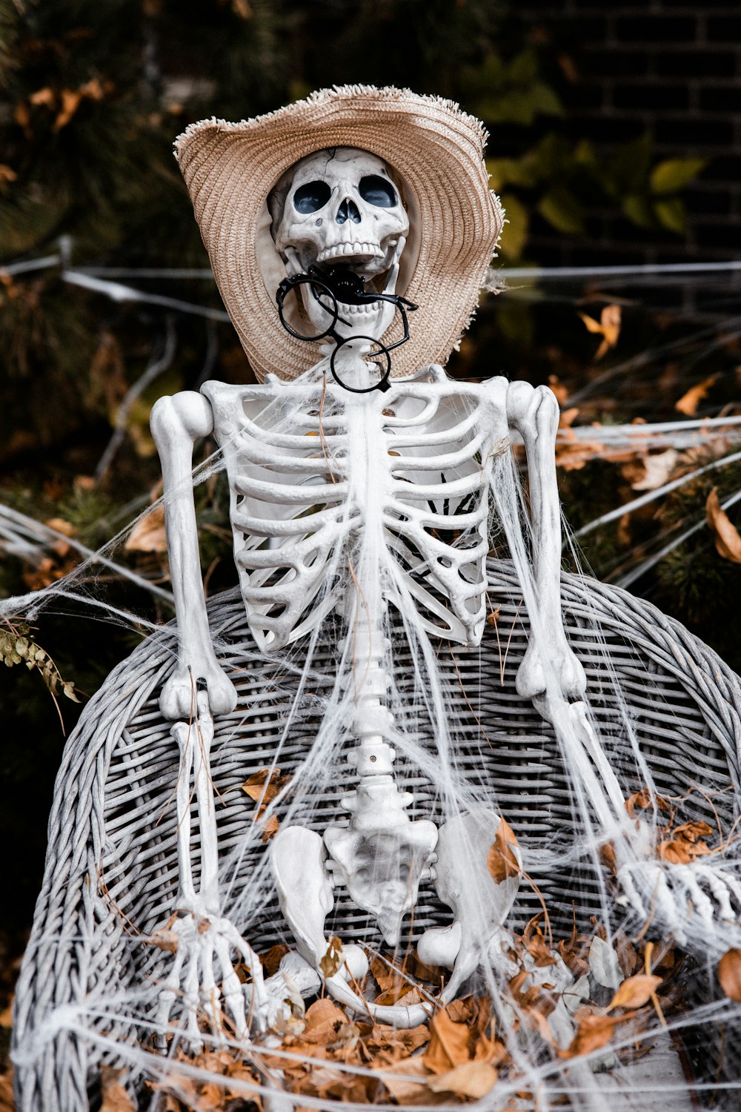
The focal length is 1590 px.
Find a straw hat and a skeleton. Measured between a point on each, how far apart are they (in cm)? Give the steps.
Straw hat: pixel (427, 197), depth ≈ 173.9 cm
Skeleton: pixel (313, 582), depth ≈ 166.5 cm
Difference across the image ≈ 43.7 cm
Depth difference = 173.9 - 166.5 = 7.4 cm
Straight-line distance = sqrt(difference across the image^2 + depth difference^2) = sqrt(43.7^2 + 7.4^2) = 44.3 cm
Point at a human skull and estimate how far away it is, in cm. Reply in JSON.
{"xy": [339, 211], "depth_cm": 166.7}
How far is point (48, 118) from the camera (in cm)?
242.8
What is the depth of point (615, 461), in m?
2.195
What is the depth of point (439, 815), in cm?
177.3
